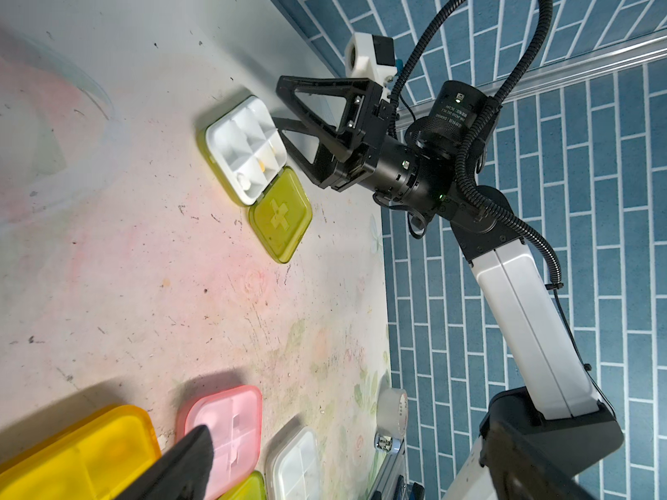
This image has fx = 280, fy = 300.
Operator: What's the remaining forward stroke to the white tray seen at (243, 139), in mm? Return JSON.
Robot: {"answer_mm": 220}
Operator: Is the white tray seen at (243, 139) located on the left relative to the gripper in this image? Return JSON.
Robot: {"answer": true}
